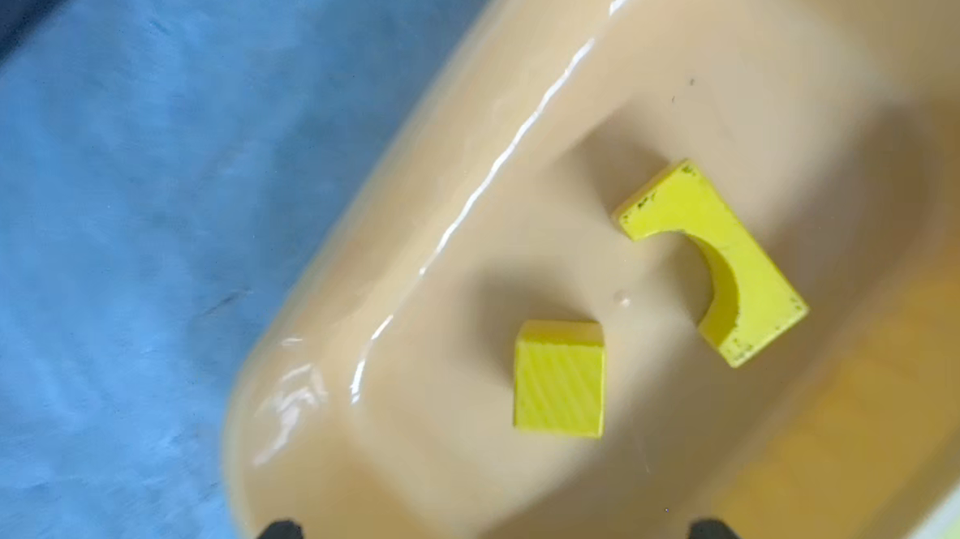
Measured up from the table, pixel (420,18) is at 0.00 metres.
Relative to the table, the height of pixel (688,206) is 0.03 metres.
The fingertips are 0.12 metres off the table.
